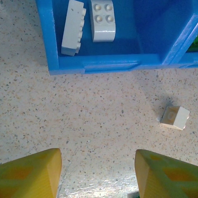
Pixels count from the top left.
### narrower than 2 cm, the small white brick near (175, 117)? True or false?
false

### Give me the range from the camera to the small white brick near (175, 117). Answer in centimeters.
approx. 23.7 cm

